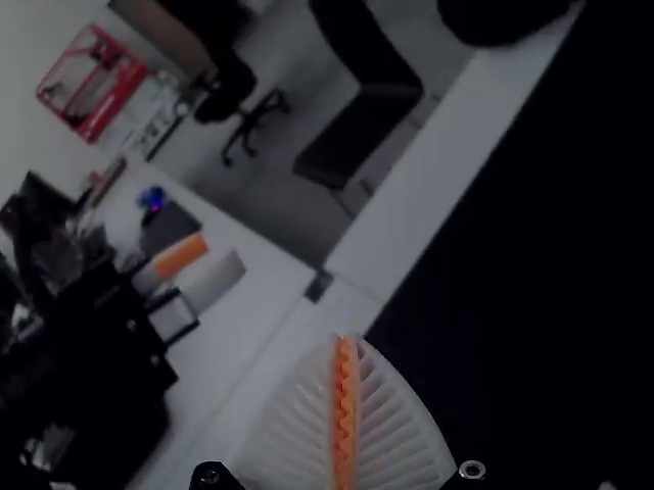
Find out if pixel (10, 154) is farther than 8 metres from the camera

no

is pixel (495, 95) nearer to camera compared to pixel (423, 26)

yes

Which is farther from the spot the photo was taken from, pixel (187, 469) or pixel (287, 195)?

pixel (287, 195)

Pixel (39, 80) — depth in m?

3.74 metres

